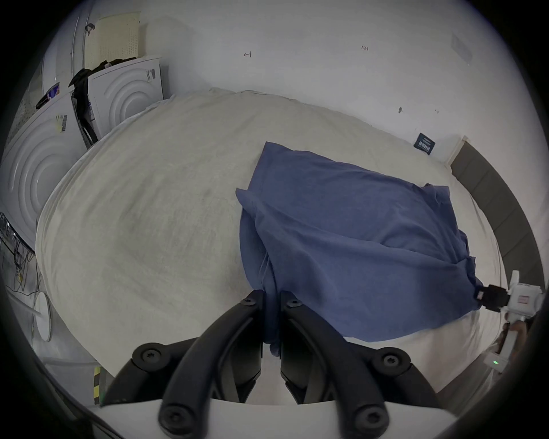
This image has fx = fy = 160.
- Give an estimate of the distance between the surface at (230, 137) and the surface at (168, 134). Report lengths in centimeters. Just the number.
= 21.2
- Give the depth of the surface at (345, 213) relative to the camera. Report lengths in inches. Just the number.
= 10.0
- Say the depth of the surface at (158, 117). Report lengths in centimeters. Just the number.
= 48.9
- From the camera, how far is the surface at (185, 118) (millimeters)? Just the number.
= 483
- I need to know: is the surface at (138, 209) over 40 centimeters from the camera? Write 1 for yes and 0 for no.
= 0
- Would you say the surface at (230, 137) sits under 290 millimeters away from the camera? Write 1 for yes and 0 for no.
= 0
